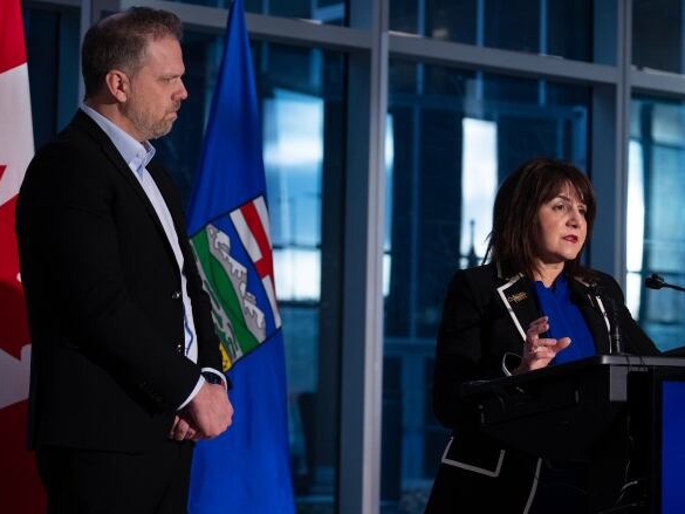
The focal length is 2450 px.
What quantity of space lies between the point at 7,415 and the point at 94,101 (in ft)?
7.35

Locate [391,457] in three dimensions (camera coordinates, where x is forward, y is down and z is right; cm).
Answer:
(1034, 85, 21)

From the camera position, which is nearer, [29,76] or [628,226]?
[29,76]

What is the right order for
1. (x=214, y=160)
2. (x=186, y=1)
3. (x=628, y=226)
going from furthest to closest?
(x=628, y=226)
(x=186, y=1)
(x=214, y=160)

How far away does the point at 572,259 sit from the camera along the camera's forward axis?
5.76m

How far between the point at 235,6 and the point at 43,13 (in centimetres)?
126

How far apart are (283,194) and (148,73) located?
5513 mm

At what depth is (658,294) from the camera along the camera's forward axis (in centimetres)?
1157

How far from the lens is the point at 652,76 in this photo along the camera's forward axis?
37.2 ft

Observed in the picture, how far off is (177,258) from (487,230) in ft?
21.0

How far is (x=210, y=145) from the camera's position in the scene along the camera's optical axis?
313 inches

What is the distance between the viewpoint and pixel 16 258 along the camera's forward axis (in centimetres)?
687

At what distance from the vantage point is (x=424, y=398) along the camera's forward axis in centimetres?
1042

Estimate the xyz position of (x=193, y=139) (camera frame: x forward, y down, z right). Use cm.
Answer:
(972, -47, -59)

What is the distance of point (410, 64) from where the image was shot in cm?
1060

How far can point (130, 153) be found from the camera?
461 cm

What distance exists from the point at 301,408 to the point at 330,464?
0.28 meters

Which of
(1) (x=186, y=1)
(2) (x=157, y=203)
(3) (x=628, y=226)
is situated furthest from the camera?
(3) (x=628, y=226)

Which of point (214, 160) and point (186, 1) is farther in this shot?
point (186, 1)

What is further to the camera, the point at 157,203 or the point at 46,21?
the point at 46,21

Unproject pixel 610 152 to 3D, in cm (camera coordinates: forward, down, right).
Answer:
(1115, -48, 122)

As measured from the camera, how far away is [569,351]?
17.5ft

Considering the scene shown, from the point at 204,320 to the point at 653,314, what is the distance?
272 inches
